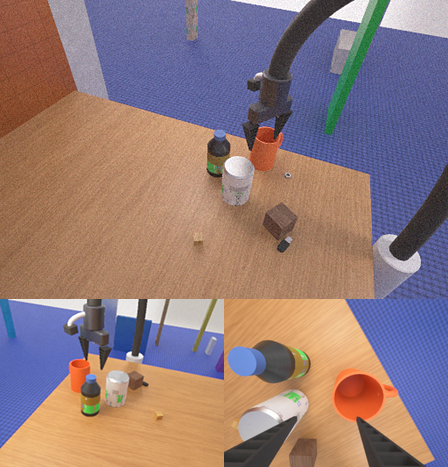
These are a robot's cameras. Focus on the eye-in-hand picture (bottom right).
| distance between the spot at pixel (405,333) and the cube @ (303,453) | 114.8 centimetres |
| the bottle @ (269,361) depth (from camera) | 11.5 centimetres |
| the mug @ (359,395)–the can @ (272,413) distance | 17.1 centimetres |
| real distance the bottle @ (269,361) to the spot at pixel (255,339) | 16.9 centimetres |
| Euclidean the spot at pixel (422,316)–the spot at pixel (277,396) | 125.8 centimetres |
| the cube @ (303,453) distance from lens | 22.1 centimetres |
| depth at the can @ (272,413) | 13.5 centimetres |
